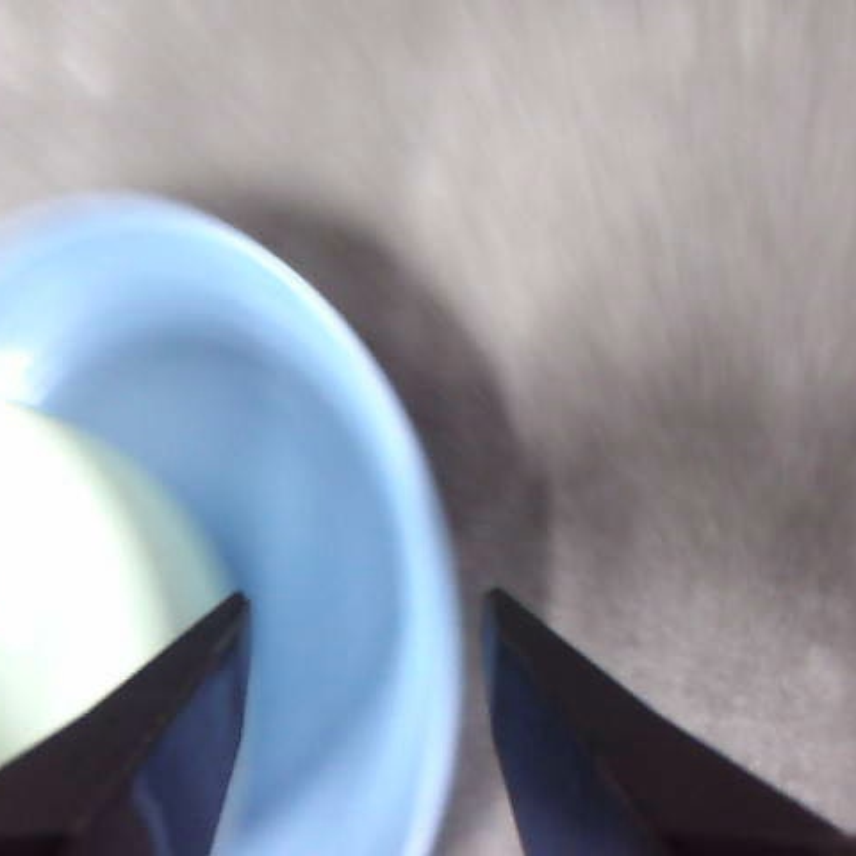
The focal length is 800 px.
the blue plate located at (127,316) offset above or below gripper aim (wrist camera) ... 0.8in up
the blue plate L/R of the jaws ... Left
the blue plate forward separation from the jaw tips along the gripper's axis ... 4.6in
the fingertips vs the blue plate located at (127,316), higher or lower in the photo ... Lower
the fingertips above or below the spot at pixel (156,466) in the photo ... Below
